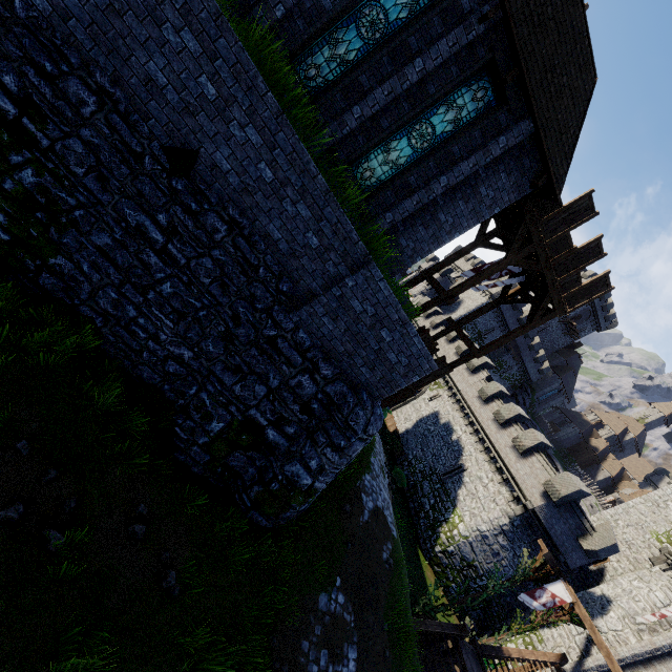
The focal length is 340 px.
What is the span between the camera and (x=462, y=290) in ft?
48.9

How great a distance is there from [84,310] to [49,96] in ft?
11.6

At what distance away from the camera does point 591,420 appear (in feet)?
214

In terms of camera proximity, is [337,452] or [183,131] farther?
[337,452]

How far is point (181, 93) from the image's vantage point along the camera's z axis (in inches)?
219

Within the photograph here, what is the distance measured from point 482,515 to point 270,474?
22.0 metres

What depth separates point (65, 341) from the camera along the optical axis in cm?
621

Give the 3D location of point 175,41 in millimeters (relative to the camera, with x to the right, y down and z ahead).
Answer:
(-2496, -4592, 5238)

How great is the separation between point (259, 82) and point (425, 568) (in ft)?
92.6

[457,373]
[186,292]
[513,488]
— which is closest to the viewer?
[186,292]

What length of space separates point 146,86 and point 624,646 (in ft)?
106

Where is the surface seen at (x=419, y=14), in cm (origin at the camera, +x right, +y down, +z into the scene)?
(216, -833, 870)

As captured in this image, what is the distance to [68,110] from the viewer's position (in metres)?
5.42

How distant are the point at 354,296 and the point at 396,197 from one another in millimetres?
5070

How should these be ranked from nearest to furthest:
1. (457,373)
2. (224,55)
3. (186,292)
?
(224,55)
(186,292)
(457,373)

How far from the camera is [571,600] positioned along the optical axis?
14406 millimetres

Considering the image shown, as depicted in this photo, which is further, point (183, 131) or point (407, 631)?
point (407, 631)

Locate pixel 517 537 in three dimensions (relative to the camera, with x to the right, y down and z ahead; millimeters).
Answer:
(12432, 13801, 23062)

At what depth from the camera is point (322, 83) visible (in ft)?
30.7

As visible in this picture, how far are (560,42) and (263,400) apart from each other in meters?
13.3

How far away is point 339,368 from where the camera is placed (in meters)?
8.44

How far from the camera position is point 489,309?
18.9 metres
